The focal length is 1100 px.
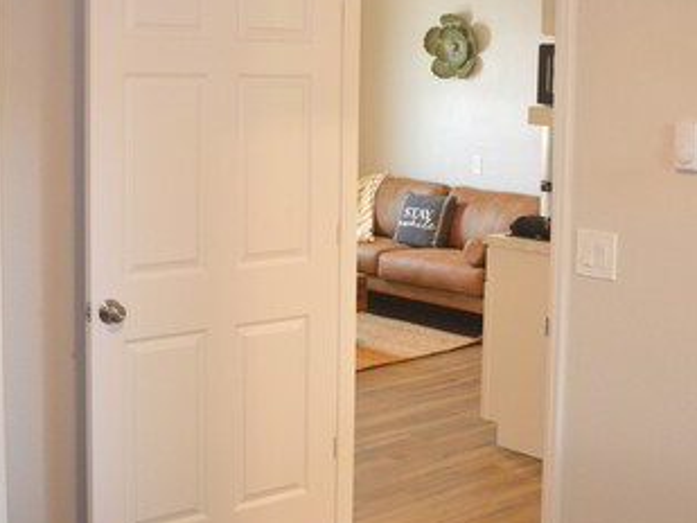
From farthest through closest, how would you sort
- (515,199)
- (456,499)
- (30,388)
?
1. (515,199)
2. (456,499)
3. (30,388)

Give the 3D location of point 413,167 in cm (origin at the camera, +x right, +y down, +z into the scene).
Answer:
(48, -70, 821)

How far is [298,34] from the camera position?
360 cm

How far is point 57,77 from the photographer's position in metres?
3.36

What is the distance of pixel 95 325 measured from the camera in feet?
10.8

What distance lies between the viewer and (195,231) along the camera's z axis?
344 centimetres

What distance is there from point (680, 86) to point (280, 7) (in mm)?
1333

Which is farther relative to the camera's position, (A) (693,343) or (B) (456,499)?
(B) (456,499)

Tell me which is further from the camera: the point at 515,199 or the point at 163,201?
the point at 515,199

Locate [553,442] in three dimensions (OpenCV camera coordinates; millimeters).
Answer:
(580, 512, 3221)

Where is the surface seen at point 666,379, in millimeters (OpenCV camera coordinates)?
(826, 305, 2962)

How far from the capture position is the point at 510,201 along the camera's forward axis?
7195 millimetres

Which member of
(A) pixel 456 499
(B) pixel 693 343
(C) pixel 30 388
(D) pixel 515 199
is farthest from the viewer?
(D) pixel 515 199

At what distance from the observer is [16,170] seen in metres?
3.30

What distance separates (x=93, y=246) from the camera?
10.7 feet

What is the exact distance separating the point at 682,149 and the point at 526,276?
2104 millimetres

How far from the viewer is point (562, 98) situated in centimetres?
308

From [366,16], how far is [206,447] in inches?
219

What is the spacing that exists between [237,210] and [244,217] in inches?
1.4

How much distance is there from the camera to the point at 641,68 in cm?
291

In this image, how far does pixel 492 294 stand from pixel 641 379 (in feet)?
6.70

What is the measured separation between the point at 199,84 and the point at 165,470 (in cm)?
121

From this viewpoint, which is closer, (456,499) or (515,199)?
(456,499)
